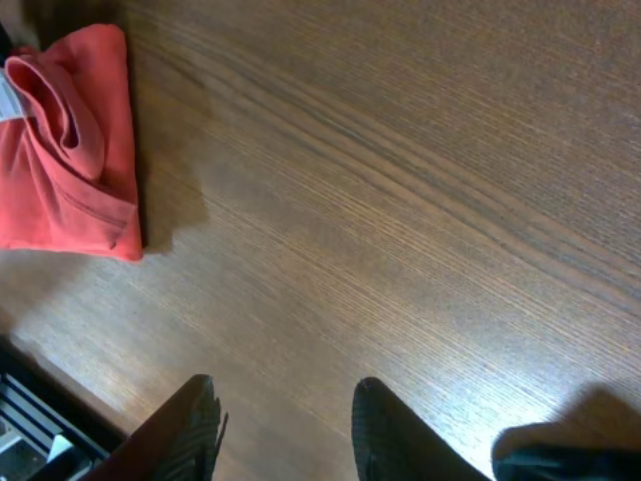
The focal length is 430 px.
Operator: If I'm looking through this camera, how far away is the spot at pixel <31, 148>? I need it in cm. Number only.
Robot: 30.6
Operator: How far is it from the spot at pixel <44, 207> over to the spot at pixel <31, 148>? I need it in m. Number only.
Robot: 0.045
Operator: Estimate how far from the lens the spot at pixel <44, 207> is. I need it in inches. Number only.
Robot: 12.5
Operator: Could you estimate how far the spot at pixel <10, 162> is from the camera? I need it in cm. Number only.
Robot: 31.2
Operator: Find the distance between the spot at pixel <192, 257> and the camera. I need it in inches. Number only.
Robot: 13.3
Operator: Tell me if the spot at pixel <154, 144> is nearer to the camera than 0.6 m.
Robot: Yes
